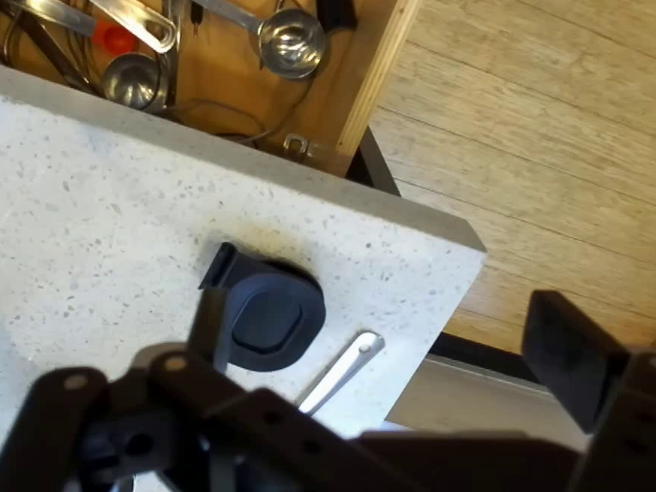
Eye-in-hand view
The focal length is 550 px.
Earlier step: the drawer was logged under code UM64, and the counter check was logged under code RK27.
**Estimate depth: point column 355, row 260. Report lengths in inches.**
10.9 in

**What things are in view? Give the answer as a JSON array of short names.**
["speckled white counter", "open wooden drawer", "metal utensils", "black plastic object", "metal handle", "wooden floor", "black gripper"]

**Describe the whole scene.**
A speckled white counter is seen from above, with a black plastic object and a metal handle on it. Beside it is an open wooden drawer holding metal utensils, with a light wooden floor to the right. Dark gripper parts show along the bottom of the photo.

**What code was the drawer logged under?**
UM64

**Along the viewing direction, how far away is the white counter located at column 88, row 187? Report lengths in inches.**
9.6 in

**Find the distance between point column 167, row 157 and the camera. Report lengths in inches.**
9.4 in

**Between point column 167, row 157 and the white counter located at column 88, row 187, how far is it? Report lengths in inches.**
1.6 in

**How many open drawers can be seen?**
One open drawer

